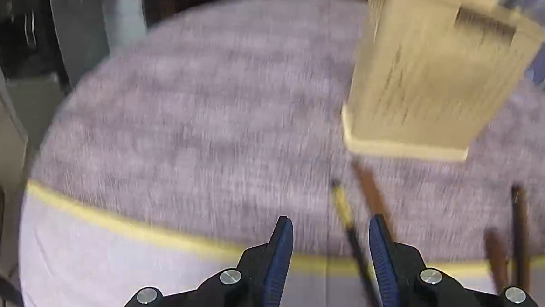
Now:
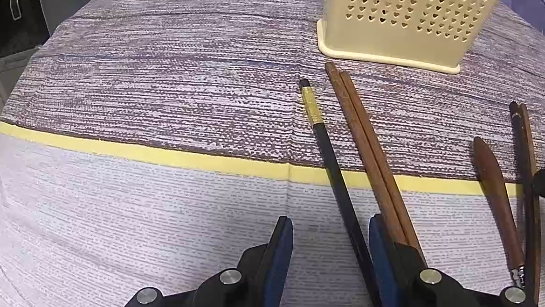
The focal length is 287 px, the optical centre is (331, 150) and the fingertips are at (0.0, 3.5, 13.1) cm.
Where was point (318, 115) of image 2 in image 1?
[349, 219]
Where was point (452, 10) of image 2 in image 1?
[466, 109]
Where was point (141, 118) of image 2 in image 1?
[191, 211]
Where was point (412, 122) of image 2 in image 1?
[425, 214]
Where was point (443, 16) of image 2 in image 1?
[457, 114]
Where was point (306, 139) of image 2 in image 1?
[339, 239]
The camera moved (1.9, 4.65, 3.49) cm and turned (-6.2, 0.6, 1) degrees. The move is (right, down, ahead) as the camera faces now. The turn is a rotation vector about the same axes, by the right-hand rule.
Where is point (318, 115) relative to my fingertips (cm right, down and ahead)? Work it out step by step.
Same point in image 1: (349, 219)
Lens distortion: small
Corrected for the turn = (349, 219) rotated by (6.2, -0.6, -1) degrees = (347, 187)
Disparity in y = 187 - 115 = 72 px
Pixels from centre = 187 - 150 = 37 px
Depth = (focal length * move down - pixels from centre * move ahead) / disparity = (287 * 4.65 - 37 * 3.49) / 72 = (1334.55 - 129.13) / 72 = 1205.42 / 72 = 16.7 cm
Right of the camera = (x - centre x) * depth / focal length = (318 - 331) * 16.7 / 287 = -0.8 cm
Down from the camera = (y - centre y) * depth / focal length = (115 - 150) * 16.7 / 287 = -2.0 cm
From the fingertips = (right, down, depth) - fingertips = (-0.8, -2.0, 16.7) - (0.0, 3.5, 13.1) = (-0.8, -5.5, 3.6) cm
Between the fingers? no
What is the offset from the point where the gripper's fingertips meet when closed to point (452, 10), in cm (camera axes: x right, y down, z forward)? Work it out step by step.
Same point in image 1: (466, 109)
Lens distortion: too large to triangulate
Depth by eye ~ 18.6 cm
Right of the camera ~ 9.2 cm
Down from the camera ~ -10.7 cm
From the fingertips = (right, down, depth) - fingertips = (9.2, -10.7, 18.6) - (0.0, 3.5, 13.1) = (9.2, -14.2, 5.5) cm
Between the fingers? no
